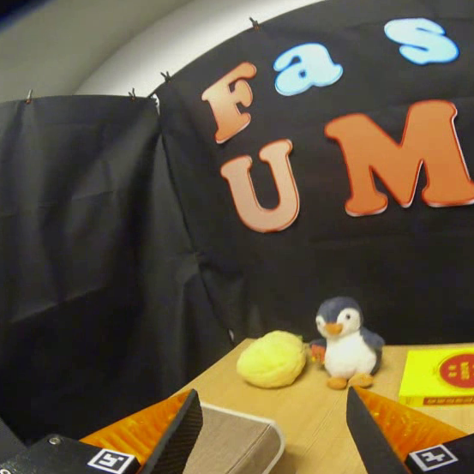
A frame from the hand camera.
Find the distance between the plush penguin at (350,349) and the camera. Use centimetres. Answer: 55.7 cm
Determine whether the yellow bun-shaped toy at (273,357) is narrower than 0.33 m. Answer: Yes
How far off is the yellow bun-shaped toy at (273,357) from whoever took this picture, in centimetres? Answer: 59.9 cm
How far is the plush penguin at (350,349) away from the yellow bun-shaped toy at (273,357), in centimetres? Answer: 16.8 cm
